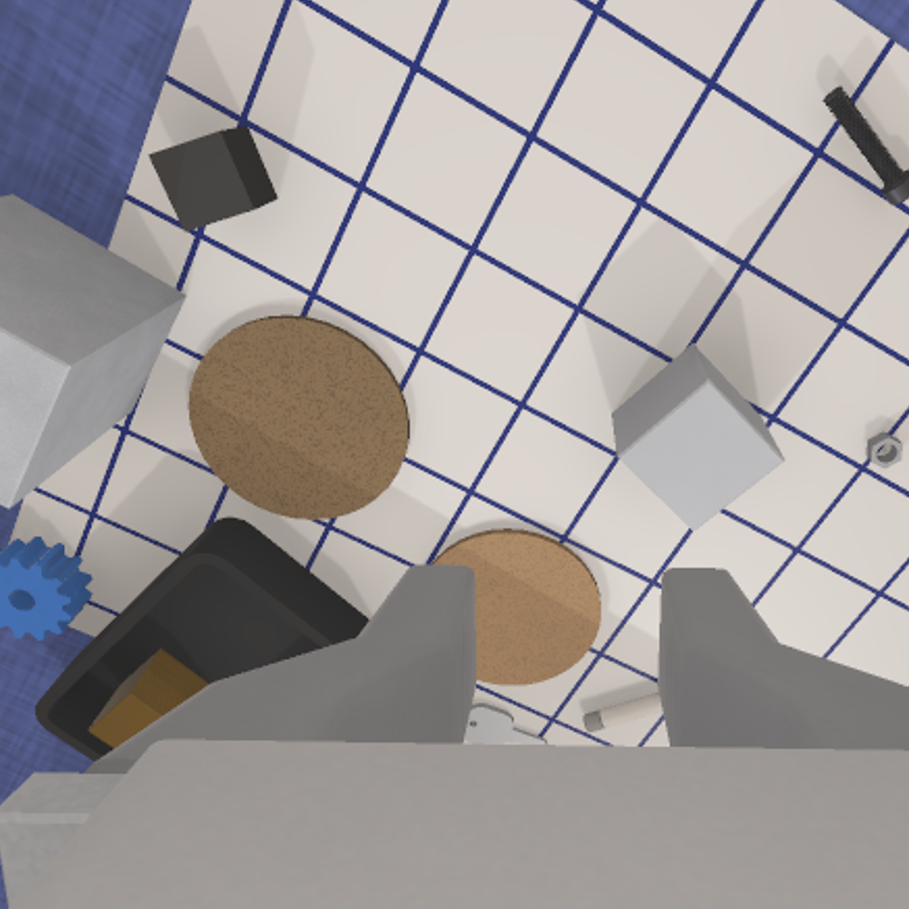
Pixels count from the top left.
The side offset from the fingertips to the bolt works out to eleven centimetres right.
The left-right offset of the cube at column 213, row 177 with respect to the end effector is thirteen centimetres left.
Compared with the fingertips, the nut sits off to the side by fourteen centimetres right.
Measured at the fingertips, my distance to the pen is thirty-two centimetres.
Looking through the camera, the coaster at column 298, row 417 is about thirty-six centimetres away.
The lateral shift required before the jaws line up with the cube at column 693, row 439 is five centimetres right.
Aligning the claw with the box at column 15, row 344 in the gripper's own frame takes seventeen centimetres left and three centimetres up.
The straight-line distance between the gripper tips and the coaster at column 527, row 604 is twenty-eight centimetres.
